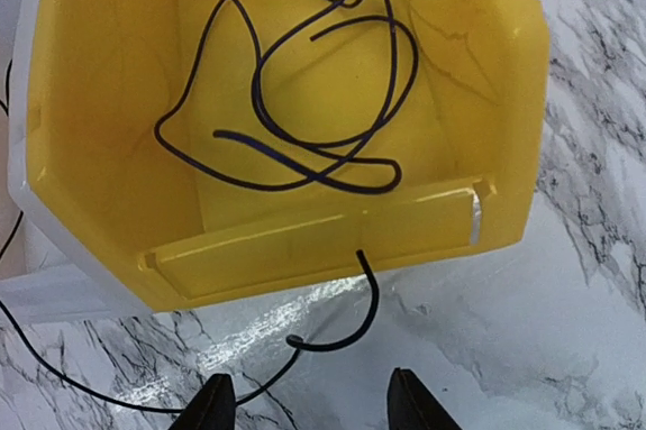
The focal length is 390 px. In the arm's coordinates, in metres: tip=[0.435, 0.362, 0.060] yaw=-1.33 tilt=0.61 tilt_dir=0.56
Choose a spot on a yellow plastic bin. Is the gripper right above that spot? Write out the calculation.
Yellow plastic bin: at (119, 1)
Going straight down, the gripper lands at: (338, 347)
Offset right in the picture ≈ -0.070 m
Offset up in the picture ≈ 0.126 m
Picture right, in the arm's axes = (cos(yaw), sin(yaw)) = (cos(-1.33), sin(-1.33)) = (0.238, -0.971)
Picture up, in the arm's axes = (-sin(yaw), cos(yaw)) = (0.971, 0.238)
Move = offset right × picture right + offset up × picture up = -0.070 × (0.238, -0.971) + 0.126 × (0.971, 0.238) = (0.106, 0.098) m
Target = tip + move = (0.435, 0.362) + (0.106, 0.098) = (0.541, 0.460) m
Length of the move = √(0.106² + 0.098²) = 0.144 m
Lined up (within 0.02 m)? 0.144 ≥ 0.02, so no
